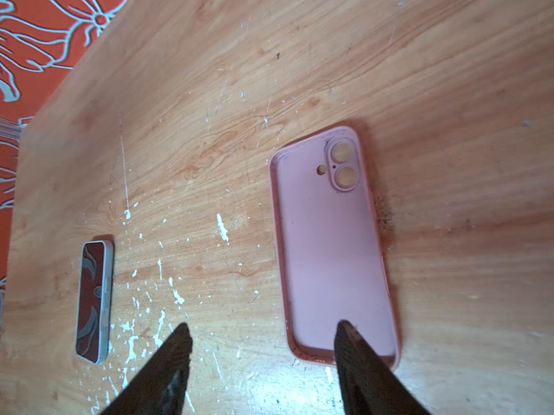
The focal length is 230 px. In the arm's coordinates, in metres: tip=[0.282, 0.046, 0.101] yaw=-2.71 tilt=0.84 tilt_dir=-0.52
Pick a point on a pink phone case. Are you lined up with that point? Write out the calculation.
Pink phone case: at (328, 244)
Where the gripper would land if lowered straight down: (327, 295)
Gap right in the picture ≈ 0.002 m
Gap up in the picture ≈ 0.034 m
Picture right, in the arm's axes = (cos(yaw), sin(yaw)) = (cos(-2.71), sin(-2.71)) = (-0.908, -0.418)
Picture up, in the arm's axes = (-sin(yaw), cos(yaw)) = (0.418, -0.908)
Move = gap right × picture right + gap up × picture up = 0.002 × (-0.908, -0.418) + 0.034 × (0.418, -0.908) = (0.012, -0.032) m
Goal = tip + move = (0.282, 0.046) + (0.012, -0.032) = (0.294, 0.014) m
Distance to move = √(0.012² + (-0.032)²) = 0.034 m
Lined up (within 0.02 m)? 0.034 ≥ 0.02, so no
